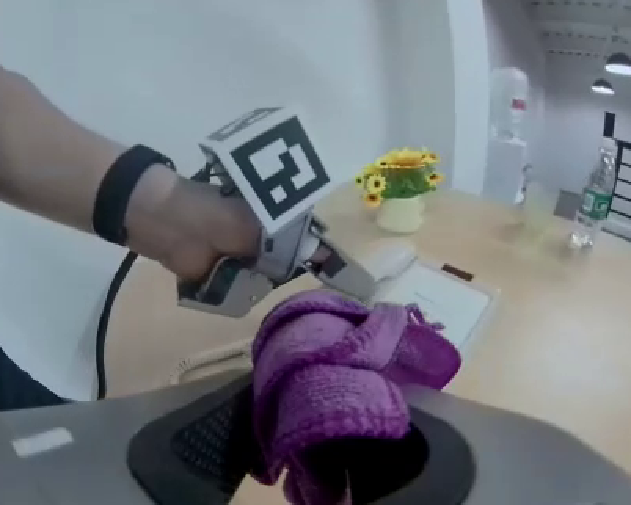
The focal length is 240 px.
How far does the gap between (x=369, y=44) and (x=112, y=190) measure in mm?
1106

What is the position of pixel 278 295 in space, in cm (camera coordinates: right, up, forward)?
(-6.1, -7.2, 38.5)

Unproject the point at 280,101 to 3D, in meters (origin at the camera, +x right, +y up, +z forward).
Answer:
(-0.108, 0.480, 0.674)

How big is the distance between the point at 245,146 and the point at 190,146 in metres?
0.579

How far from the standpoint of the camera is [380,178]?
0.430 meters

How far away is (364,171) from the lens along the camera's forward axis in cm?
49.4

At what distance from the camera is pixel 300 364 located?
3.09 inches

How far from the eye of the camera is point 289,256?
0.546 feet

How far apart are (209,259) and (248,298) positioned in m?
0.047

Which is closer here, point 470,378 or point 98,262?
point 470,378

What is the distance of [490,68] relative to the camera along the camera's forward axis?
110.2 centimetres

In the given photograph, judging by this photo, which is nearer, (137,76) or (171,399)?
(171,399)

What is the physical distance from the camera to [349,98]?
82.2 cm

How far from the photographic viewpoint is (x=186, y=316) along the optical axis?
371mm

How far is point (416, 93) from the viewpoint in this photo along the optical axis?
93.0 centimetres

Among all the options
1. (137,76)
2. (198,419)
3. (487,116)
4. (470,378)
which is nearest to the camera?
(198,419)

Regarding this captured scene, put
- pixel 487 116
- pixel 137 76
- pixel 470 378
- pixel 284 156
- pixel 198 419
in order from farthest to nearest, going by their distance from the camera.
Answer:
pixel 487 116
pixel 137 76
pixel 470 378
pixel 284 156
pixel 198 419

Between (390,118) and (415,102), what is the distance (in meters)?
0.147

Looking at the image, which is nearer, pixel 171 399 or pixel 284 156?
pixel 171 399

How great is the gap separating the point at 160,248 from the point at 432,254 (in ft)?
1.410

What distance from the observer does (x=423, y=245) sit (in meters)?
0.457

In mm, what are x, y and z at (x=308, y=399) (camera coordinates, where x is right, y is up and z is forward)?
(-2, -46, 67)

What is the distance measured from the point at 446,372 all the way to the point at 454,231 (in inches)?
18.34
